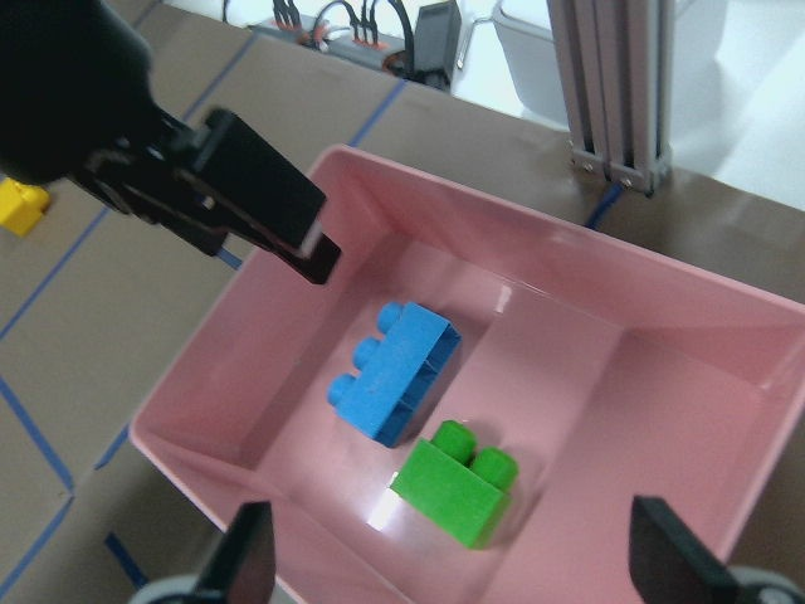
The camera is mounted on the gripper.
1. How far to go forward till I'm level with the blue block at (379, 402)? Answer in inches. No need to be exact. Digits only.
9
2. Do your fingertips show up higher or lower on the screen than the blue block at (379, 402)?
Lower.
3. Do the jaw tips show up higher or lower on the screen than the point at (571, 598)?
Higher.
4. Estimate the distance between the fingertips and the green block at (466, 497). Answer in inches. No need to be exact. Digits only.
8
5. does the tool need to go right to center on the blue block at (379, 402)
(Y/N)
N.
